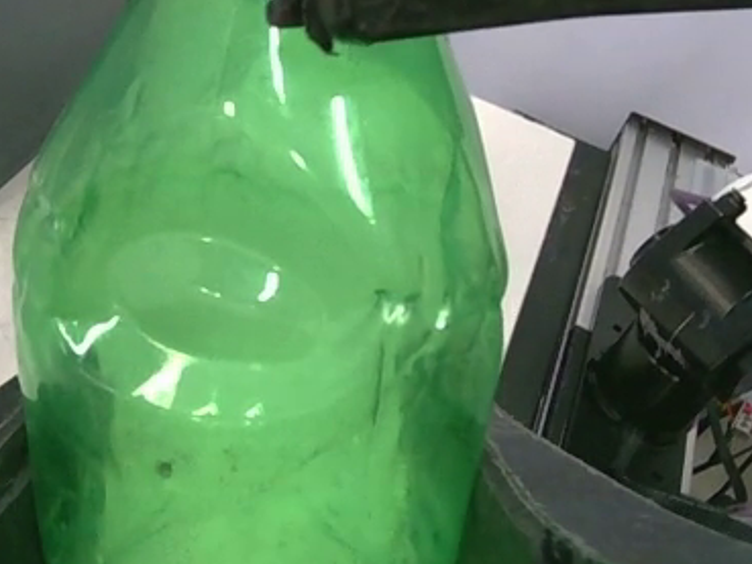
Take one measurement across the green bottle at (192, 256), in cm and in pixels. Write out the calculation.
Physical size ≈ 5.1 cm
Opposite edges: (15, 256), (502, 256)
Size in the image = 502 - 15 = 487 px
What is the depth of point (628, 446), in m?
0.509
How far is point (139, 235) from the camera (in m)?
0.084
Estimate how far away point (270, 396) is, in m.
0.083
